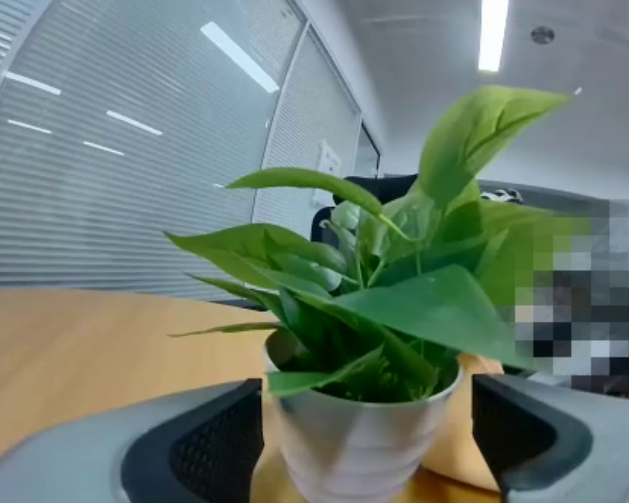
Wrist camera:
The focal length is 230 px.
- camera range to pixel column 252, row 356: 1.1 feet.
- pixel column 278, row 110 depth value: 4.1 feet.
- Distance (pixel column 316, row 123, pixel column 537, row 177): 9.4 feet.
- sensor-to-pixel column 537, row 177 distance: 6.7 feet.
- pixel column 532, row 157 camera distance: 6.8 feet.
